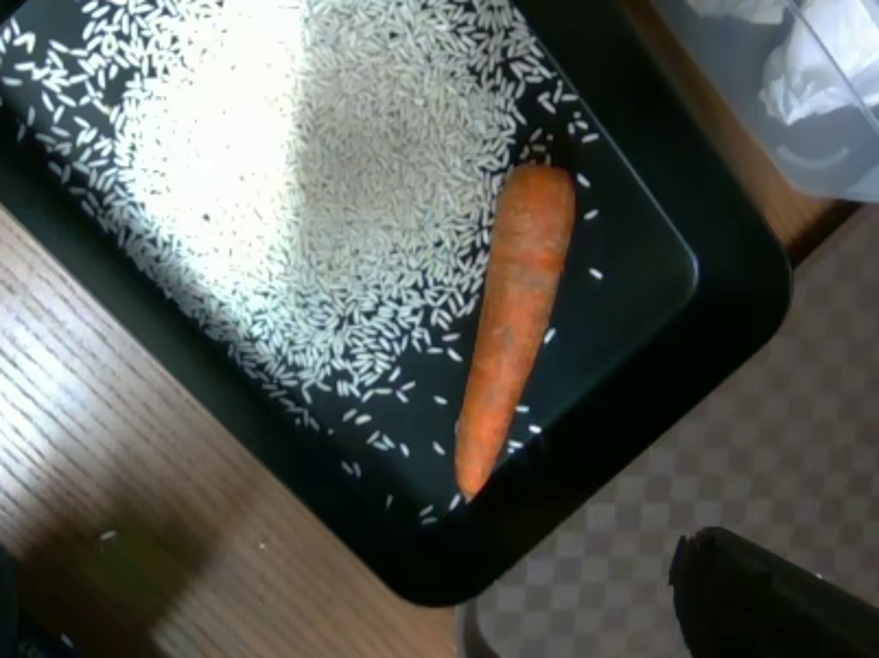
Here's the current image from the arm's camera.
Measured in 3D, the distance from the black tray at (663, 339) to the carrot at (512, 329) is 8cm.
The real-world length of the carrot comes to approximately 12cm.
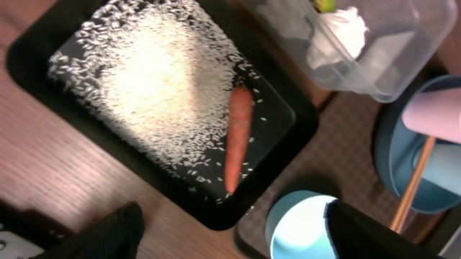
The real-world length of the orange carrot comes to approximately 13cm.
